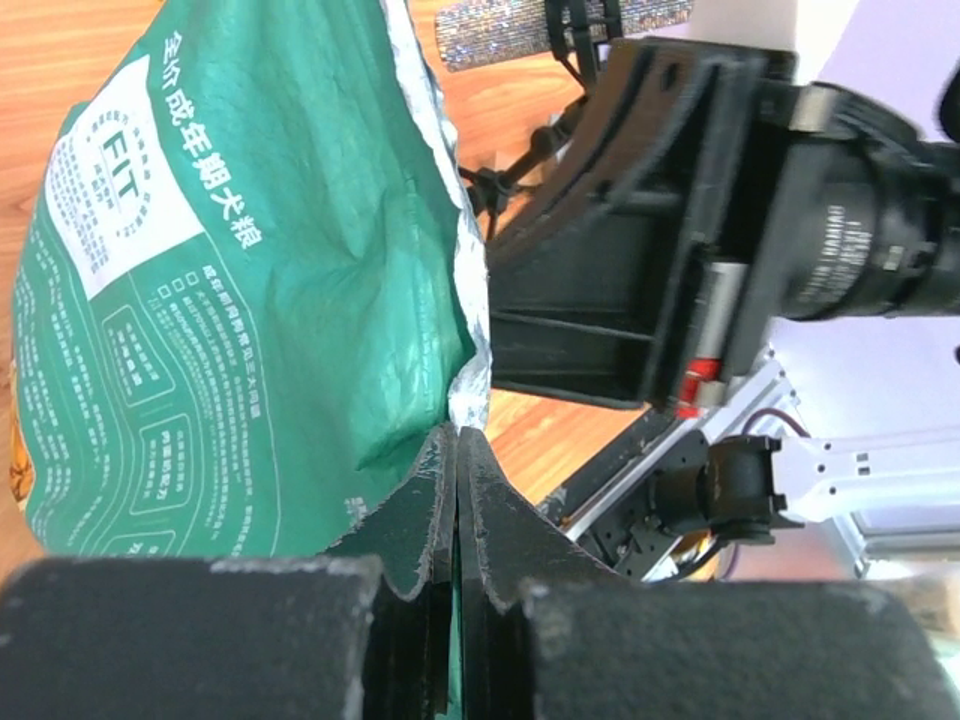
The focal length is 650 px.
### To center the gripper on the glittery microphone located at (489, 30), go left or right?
right

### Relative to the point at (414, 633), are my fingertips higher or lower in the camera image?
higher

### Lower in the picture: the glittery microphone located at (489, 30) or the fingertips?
the fingertips

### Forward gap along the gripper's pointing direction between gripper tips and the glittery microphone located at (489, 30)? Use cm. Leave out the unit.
32.4

